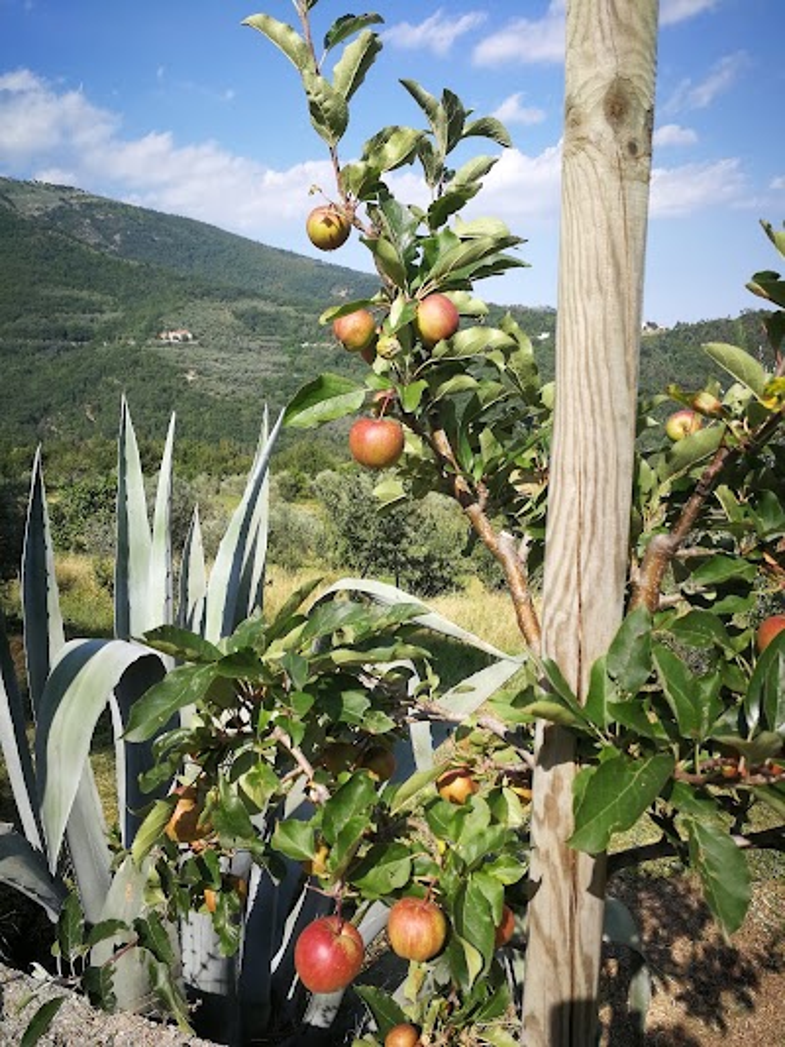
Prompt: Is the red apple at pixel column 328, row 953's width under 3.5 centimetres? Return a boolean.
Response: False

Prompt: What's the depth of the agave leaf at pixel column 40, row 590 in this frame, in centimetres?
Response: Approx. 185.8 centimetres.

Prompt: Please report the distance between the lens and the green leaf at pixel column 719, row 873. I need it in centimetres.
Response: Approx. 77.3 centimetres.

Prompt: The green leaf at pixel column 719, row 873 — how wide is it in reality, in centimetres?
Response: Approx. 3.6 centimetres.

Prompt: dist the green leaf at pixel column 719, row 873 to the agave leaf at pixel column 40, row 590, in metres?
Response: Approx. 1.408 metres.

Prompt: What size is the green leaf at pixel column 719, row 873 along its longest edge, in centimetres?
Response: Approx. 8.5 centimetres.

